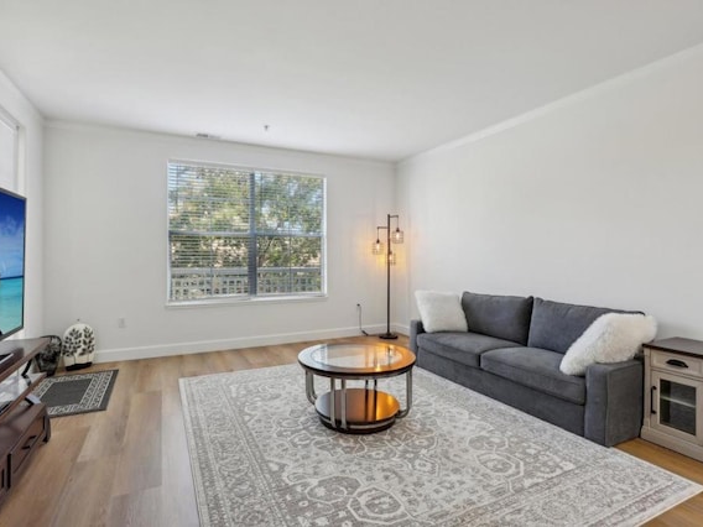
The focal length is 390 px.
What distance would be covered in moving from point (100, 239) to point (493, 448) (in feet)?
14.5

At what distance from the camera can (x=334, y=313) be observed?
18.8ft

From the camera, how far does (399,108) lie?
3.88 metres

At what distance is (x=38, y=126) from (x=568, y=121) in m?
5.23

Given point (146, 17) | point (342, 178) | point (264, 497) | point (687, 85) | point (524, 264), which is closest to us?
point (264, 497)

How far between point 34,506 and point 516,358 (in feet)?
10.4

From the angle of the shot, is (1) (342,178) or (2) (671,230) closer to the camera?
(2) (671,230)

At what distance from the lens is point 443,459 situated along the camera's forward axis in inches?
92.5

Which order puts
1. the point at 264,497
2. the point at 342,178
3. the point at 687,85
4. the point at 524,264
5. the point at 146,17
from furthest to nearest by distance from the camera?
1. the point at 342,178
2. the point at 524,264
3. the point at 687,85
4. the point at 146,17
5. the point at 264,497

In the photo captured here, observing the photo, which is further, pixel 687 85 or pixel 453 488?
pixel 687 85

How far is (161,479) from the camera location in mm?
2122

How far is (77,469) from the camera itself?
2203 millimetres

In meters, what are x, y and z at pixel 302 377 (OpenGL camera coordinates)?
(-0.49, -1.13, -3.83)

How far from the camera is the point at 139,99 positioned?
3562 mm

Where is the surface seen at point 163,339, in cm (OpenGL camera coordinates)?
(-227, -92, -464)

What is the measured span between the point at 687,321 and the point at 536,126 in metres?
2.15

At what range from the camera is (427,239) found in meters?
5.49

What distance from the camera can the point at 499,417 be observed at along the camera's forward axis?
9.69 ft

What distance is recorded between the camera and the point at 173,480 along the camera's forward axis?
211 cm

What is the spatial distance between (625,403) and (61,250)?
17.4 ft

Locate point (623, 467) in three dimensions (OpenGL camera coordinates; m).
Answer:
(1.56, -1.17, -2.32)

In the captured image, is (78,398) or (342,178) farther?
(342,178)

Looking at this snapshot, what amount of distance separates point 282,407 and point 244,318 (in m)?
2.20
